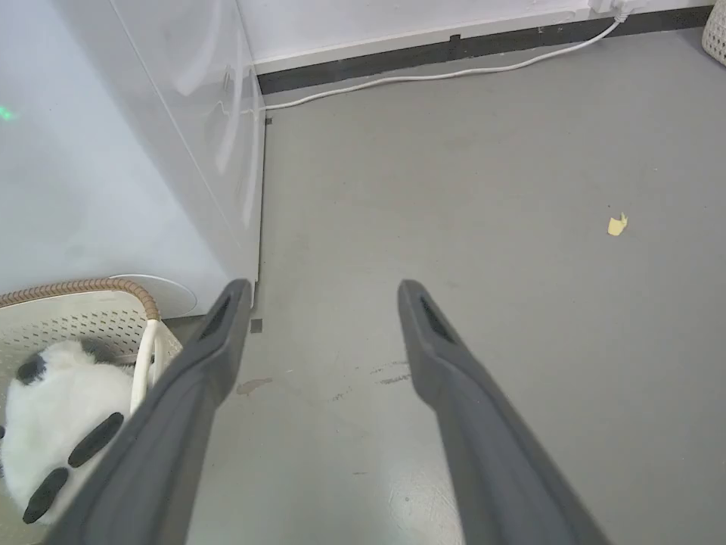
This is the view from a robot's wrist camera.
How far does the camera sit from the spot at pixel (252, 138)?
586 millimeters
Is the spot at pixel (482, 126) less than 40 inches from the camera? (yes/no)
yes
